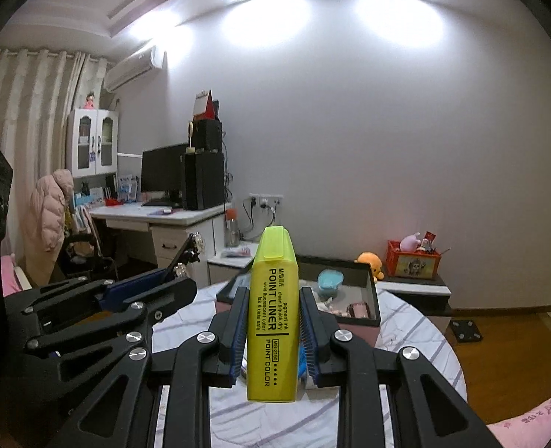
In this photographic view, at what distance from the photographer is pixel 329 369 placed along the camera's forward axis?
62 mm

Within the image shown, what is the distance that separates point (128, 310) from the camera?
87 mm

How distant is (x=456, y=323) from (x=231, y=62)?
2561mm

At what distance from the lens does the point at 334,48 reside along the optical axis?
1164 mm

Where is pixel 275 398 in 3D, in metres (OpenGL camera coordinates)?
(0.000, -0.073, -0.076)

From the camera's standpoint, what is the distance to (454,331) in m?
1.08

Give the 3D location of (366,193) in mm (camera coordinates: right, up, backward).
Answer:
(563, 197, -1337)

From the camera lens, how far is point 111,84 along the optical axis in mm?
1623

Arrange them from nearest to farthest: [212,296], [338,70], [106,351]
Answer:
[106,351] → [212,296] → [338,70]

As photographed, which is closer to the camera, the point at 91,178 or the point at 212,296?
the point at 212,296

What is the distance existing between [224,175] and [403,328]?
1.48 metres

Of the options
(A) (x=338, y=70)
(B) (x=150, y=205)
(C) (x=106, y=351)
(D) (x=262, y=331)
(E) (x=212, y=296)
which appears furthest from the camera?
(B) (x=150, y=205)

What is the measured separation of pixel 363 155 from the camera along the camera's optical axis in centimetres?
129.1

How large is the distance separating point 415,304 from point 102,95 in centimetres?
341.4

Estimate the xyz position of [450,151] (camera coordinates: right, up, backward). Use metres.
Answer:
(1.123, 0.483, -1.100)

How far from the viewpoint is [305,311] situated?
0.09m

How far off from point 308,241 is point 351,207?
36.6cm

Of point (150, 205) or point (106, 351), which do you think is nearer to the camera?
point (106, 351)

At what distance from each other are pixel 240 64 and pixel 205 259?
1.40 m

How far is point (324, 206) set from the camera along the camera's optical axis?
4.708ft

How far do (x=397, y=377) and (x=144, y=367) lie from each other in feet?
0.28

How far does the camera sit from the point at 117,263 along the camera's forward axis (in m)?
1.96
